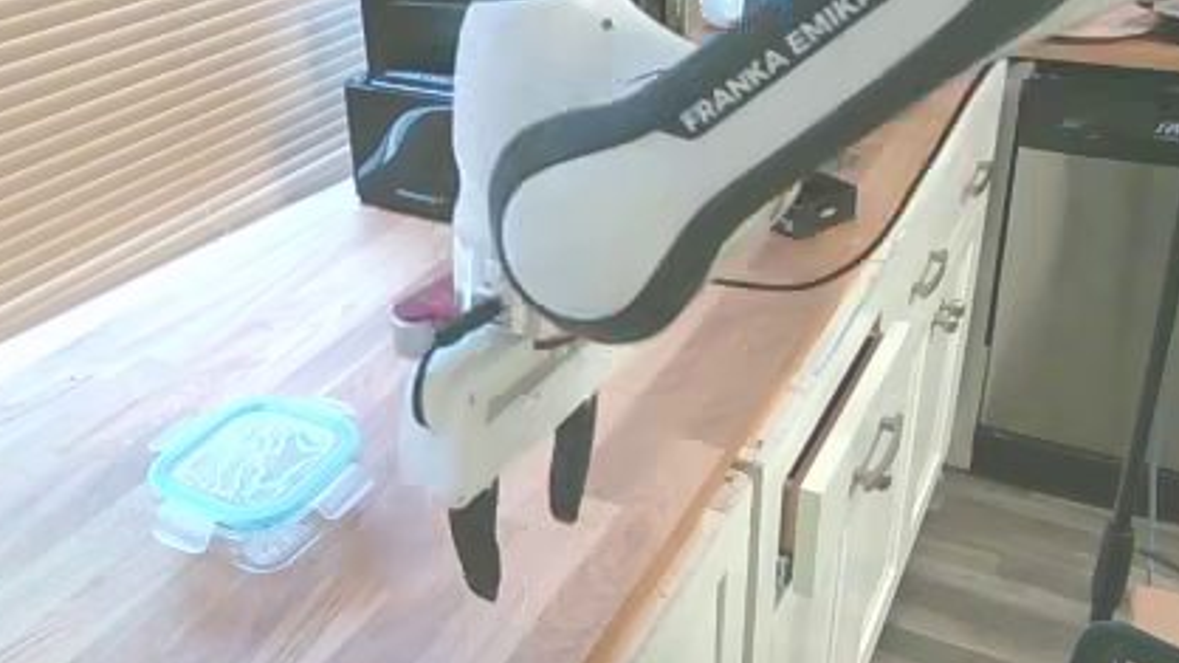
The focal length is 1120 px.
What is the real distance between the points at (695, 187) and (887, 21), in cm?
8.9
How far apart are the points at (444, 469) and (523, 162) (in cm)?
18.6
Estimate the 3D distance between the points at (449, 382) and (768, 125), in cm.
22.5
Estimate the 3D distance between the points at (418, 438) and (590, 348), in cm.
13.8
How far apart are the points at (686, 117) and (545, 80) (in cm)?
13.1
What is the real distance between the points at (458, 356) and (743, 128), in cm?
21.7
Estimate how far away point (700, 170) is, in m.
0.416
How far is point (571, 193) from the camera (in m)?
0.435
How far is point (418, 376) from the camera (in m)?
0.545
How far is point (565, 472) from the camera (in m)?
0.709
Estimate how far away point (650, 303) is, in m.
0.441
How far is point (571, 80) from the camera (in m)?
0.531
